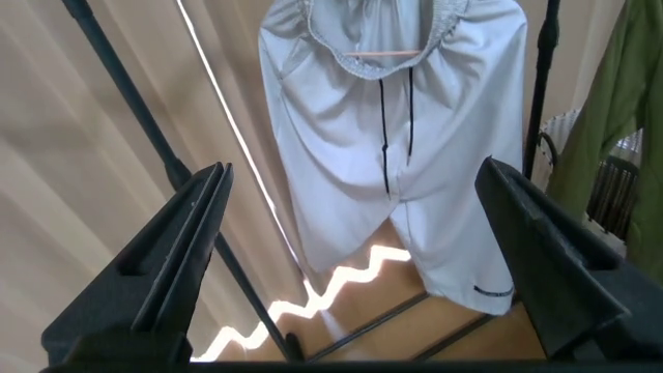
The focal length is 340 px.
Find the distance between the spot at <97, 324> and the camera.
Options: 2.6 centimetres | 4.7 centimetres | 8.7 centimetres
8.7 centimetres
Estimate depth: the spot at <328, 352>.
Options: 29.5 centimetres | 55.0 centimetres | 102.5 centimetres | 191.0 centimetres
102.5 centimetres
please estimate depth for the spot at <26, 233>
Options: 117.9 centimetres | 206.7 centimetres | 67.3 centimetres | 362.3 centimetres
67.3 centimetres
